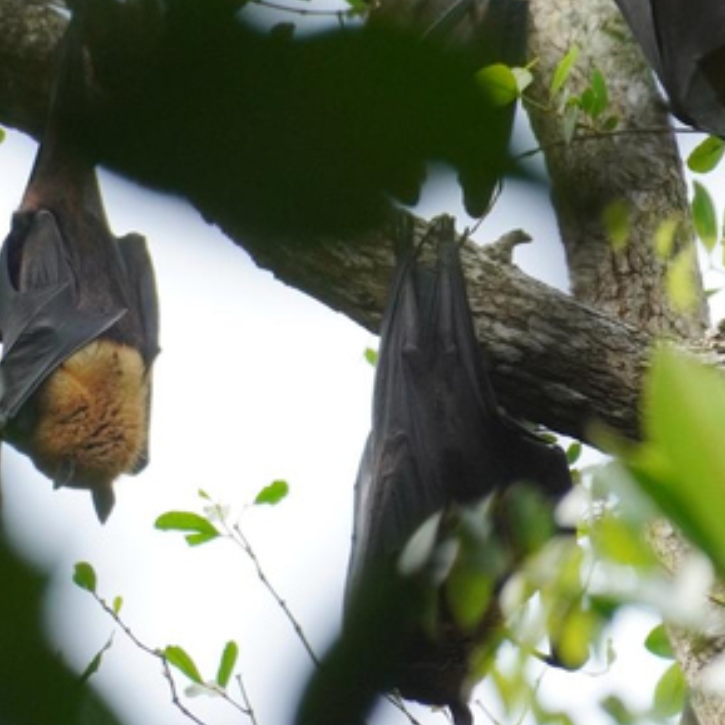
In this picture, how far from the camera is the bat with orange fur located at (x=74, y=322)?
184 cm.
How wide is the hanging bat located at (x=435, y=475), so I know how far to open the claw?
12 cm.
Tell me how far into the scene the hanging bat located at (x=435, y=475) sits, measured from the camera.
154 cm.
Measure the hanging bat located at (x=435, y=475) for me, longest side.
27 cm.
